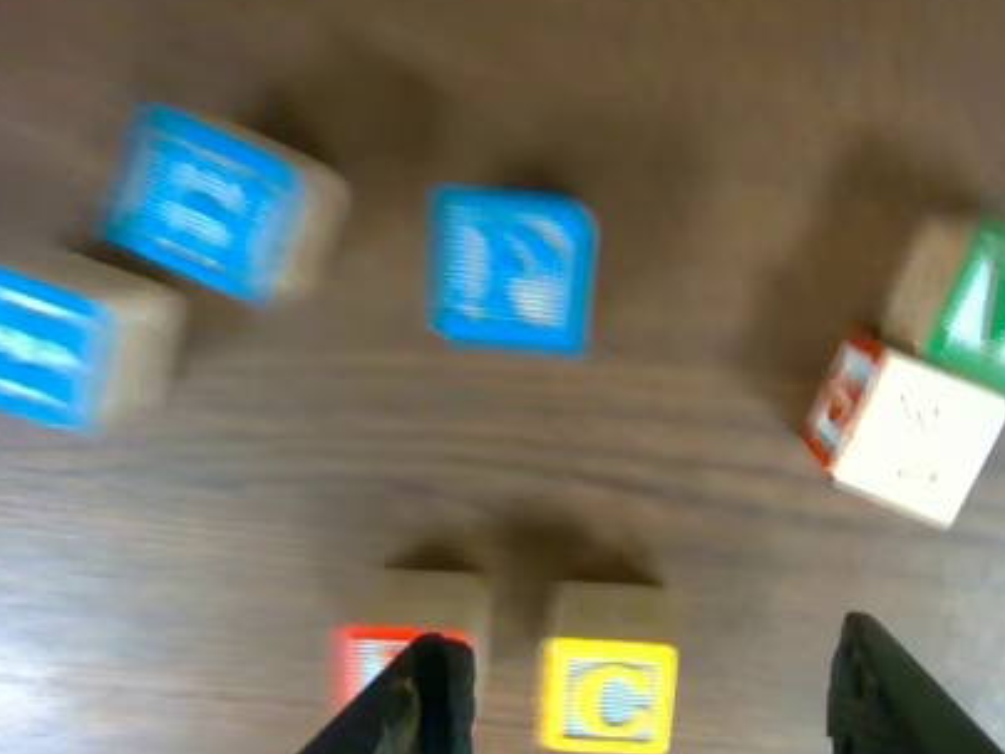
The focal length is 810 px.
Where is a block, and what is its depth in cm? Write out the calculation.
Pixel: (229, 207)
Edges: (194, 278), (255, 134)
Size in the image = sqrt((255 - 194)^2 + (278 - 134)^2) = 156 px
Physical size ≈ 3.2 cm
Distance from the camera = focal length * physical size / size in the image = 810 * 3.2 / 156 = 16.6 cm
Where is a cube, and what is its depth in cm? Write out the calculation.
Pixel: (514, 236)
Edges: (434, 263), (590, 277)
Size in the image = sqrt((590 - 434)^2 + (277 - 263)^2) = 157 px
Physical size ≈ 3.3 cm
Distance from the camera = focal length * physical size / size in the image = 810 * 3.3 / 157 = 17.0 cm
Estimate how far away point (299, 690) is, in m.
0.223
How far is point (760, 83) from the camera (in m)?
0.189
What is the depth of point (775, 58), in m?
0.188
